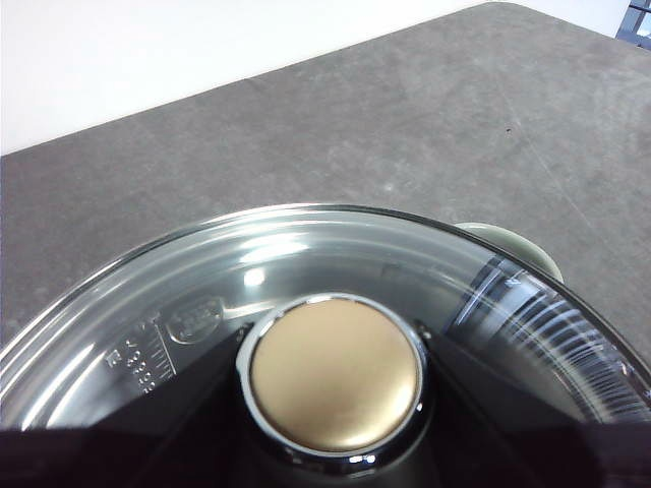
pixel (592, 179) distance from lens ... 48.0 cm
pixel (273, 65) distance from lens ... 63.7 cm
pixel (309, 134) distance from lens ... 52.8 cm
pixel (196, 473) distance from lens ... 9.6 cm
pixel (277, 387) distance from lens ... 9.6 cm
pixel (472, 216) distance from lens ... 43.8 cm
